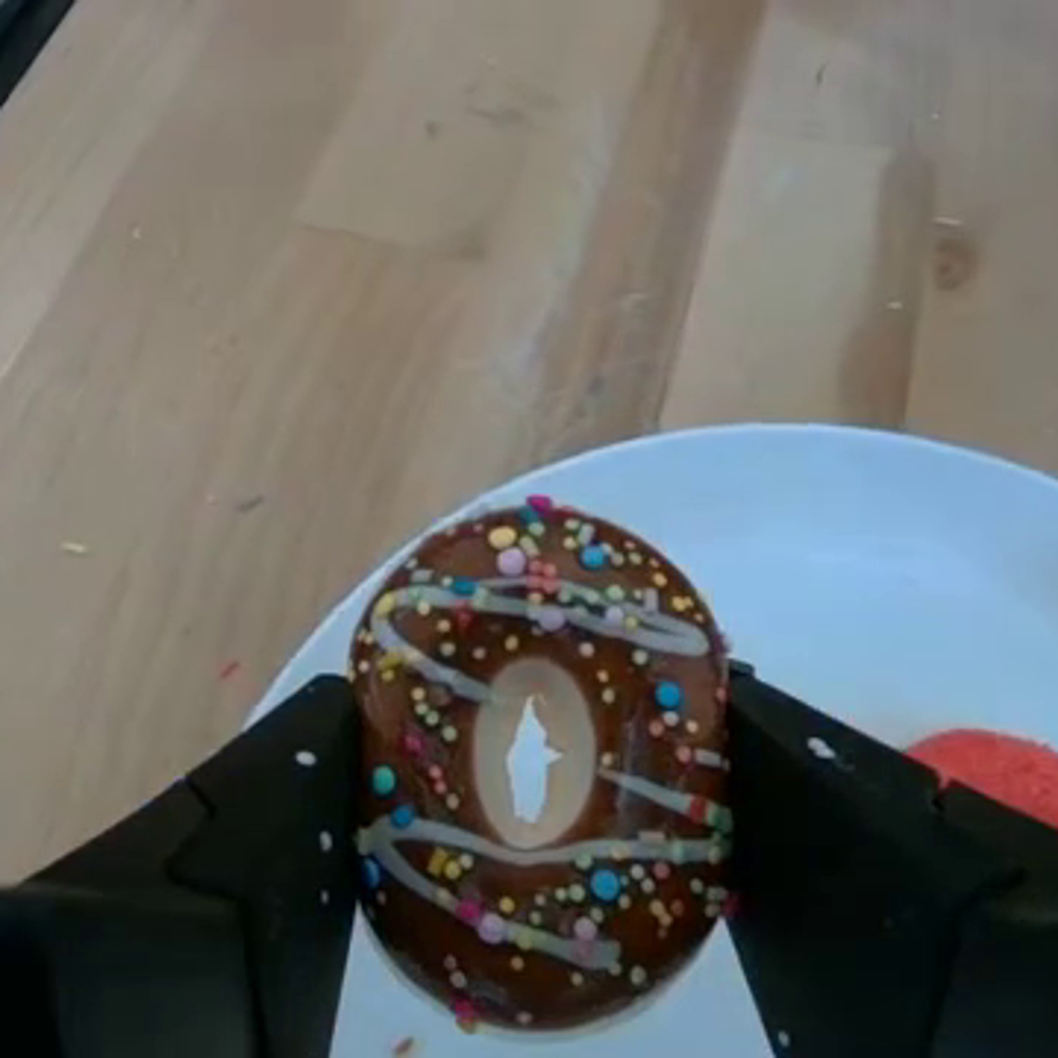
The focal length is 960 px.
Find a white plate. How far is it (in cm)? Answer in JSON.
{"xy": [938, 589], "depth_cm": 15.6}
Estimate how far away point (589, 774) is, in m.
0.09
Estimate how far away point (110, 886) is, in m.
0.06
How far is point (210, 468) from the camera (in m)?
0.19
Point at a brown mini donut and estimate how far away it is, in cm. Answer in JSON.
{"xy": [545, 909], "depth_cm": 8.3}
